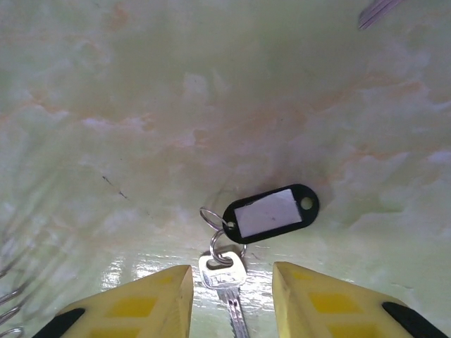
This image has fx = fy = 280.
Depth-wise, along the approach, the dark-tagged key near column 271, row 213 lies in front of the fingers by 0.044m.
Compared with the jaws, the dark-tagged key near column 271, row 213 is off to the right.
